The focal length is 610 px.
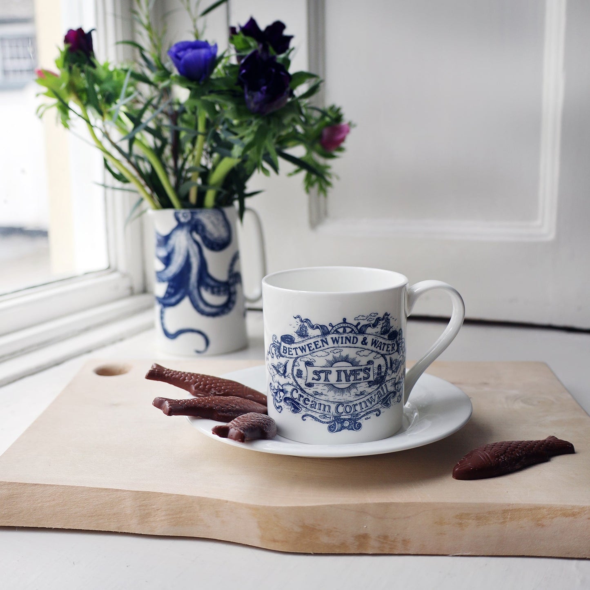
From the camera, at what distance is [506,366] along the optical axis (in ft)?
1.95

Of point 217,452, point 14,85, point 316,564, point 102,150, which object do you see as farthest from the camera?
point 14,85

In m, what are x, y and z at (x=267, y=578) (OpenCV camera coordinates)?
(-0.01, 0.15, 0.33)

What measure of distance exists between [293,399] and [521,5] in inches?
24.2

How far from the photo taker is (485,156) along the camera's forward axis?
798 millimetres

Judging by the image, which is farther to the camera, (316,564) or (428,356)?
(428,356)

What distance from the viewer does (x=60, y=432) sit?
0.46 meters

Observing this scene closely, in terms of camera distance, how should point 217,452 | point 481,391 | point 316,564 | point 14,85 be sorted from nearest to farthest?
1. point 316,564
2. point 217,452
3. point 481,391
4. point 14,85

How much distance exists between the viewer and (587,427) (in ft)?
1.47

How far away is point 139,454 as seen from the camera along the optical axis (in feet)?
1.38

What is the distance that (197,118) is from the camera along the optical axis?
684mm

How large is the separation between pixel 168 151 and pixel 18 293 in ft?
0.89

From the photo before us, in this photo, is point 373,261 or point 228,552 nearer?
point 228,552

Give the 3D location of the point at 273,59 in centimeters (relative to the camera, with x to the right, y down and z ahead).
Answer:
(-2, -22, 56)

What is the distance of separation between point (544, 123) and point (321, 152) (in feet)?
0.93

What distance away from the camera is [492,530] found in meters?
0.34

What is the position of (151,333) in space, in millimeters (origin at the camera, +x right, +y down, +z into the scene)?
(-192, 52, 814)

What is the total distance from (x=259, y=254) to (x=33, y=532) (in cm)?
47

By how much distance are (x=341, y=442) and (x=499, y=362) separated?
0.27 m

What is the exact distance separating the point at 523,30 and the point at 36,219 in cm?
68

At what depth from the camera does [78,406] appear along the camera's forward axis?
50cm

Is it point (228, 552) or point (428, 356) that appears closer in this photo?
point (228, 552)

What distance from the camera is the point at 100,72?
629 mm
